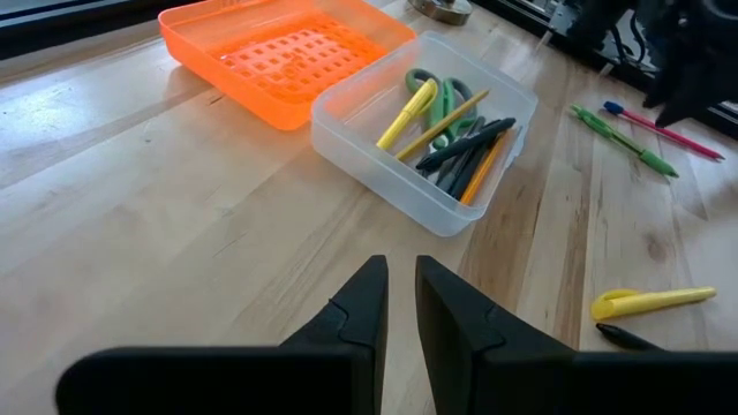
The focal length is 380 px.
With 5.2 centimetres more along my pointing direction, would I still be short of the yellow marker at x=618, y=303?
Yep.
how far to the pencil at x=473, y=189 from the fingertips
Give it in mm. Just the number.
183
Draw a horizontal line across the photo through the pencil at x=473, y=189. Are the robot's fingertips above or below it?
Below.
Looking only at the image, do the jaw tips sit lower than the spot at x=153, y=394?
Nope.
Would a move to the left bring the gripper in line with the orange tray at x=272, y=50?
Yep.
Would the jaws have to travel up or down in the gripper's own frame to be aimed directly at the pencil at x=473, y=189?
down
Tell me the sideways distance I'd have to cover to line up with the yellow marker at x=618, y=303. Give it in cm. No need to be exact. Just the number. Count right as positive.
16
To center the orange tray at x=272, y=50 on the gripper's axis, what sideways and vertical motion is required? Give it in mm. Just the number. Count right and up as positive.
[-100, 77]
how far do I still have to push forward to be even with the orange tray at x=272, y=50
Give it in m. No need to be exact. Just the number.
0.27
